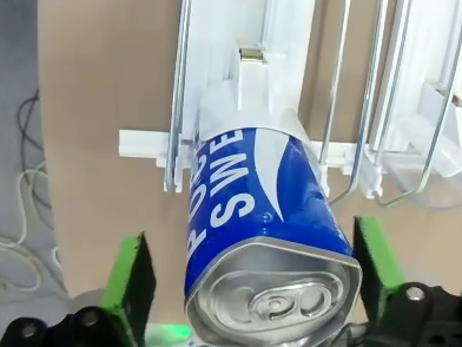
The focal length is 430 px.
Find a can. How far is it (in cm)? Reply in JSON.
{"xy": [272, 272], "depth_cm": 11.4}
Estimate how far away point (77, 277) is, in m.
0.286
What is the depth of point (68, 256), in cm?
27.8
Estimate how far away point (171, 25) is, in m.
0.224
